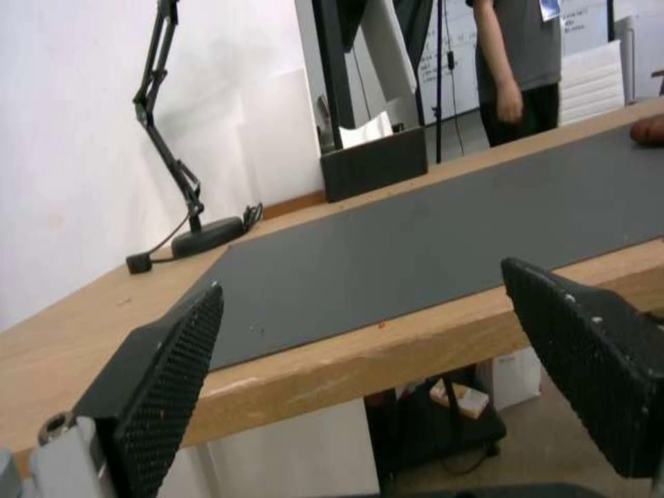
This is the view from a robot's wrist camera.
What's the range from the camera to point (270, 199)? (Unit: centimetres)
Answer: 82.8 cm.
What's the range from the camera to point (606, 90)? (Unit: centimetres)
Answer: 190.2 cm.
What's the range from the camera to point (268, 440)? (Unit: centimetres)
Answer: 98.3 cm.
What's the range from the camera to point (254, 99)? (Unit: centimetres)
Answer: 79.8 cm.
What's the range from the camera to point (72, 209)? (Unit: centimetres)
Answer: 83.2 cm.
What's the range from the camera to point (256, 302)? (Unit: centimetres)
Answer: 31.6 cm.
